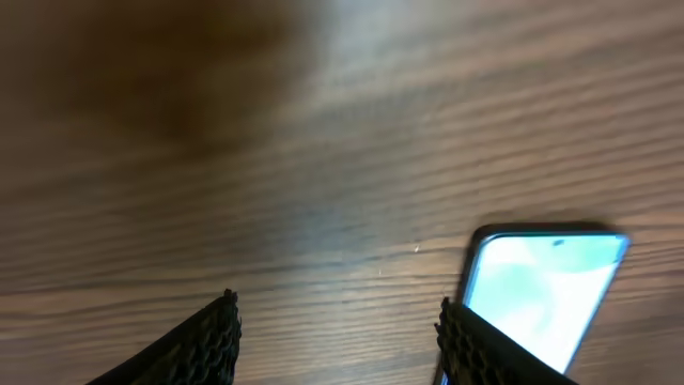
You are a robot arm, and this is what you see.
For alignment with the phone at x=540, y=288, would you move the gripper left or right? I'm going with right.
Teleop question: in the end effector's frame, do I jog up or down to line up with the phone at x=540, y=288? You'd move down.
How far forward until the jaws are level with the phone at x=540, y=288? About 5.9 cm, forward only.
